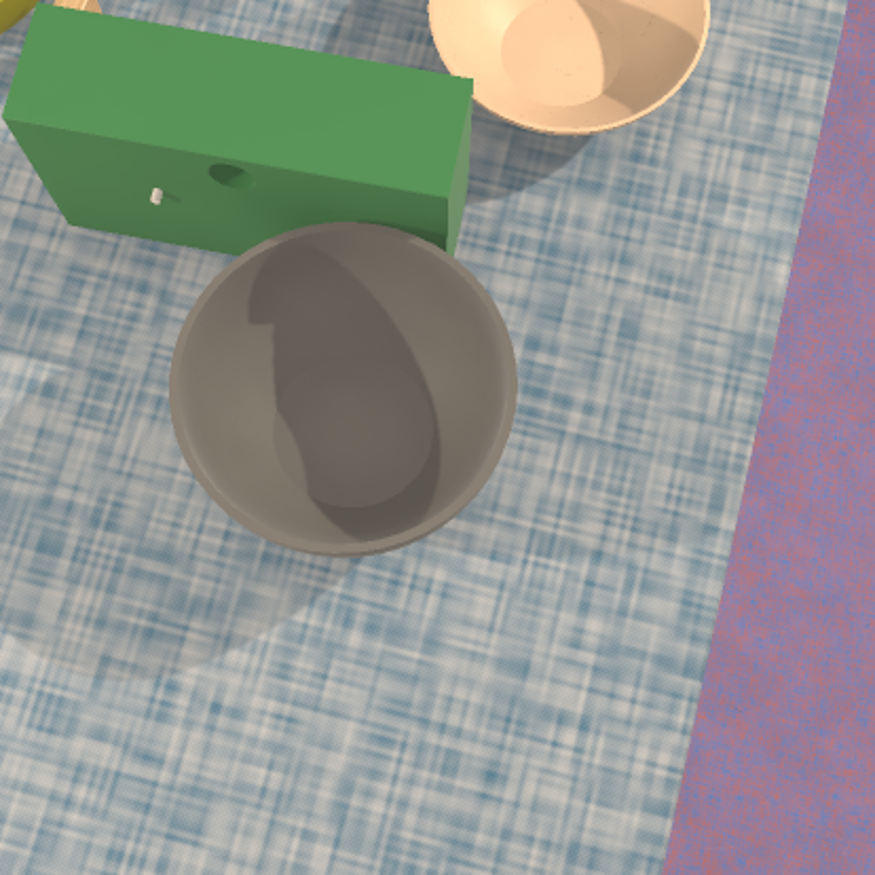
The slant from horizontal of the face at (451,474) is 55°.
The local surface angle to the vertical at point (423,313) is 30°.
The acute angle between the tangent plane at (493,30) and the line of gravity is 55°.
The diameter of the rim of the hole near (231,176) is 24 millimetres.
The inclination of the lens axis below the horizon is 73°.
